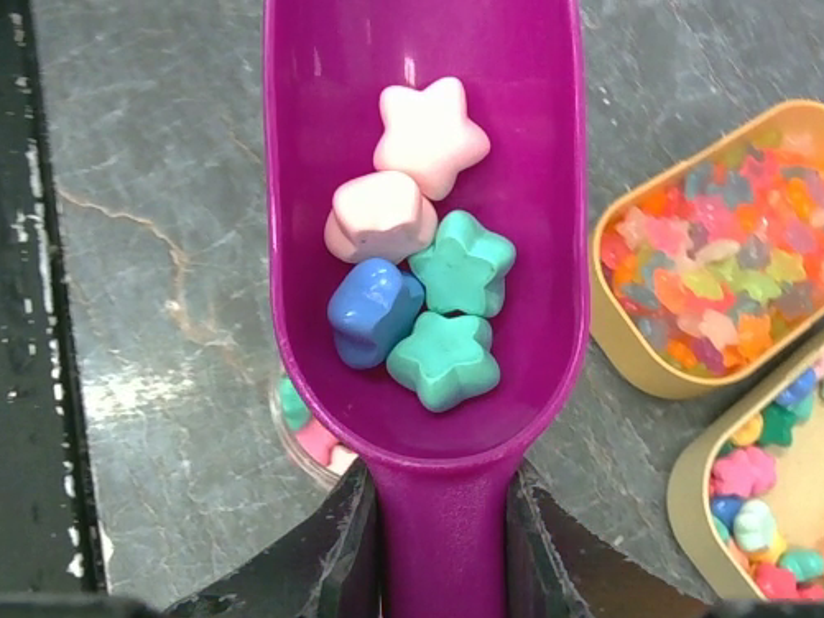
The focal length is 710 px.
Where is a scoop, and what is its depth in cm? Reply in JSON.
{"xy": [352, 43], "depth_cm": 14.5}
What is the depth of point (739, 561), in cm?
32.7
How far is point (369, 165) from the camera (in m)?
0.149
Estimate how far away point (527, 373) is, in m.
0.142
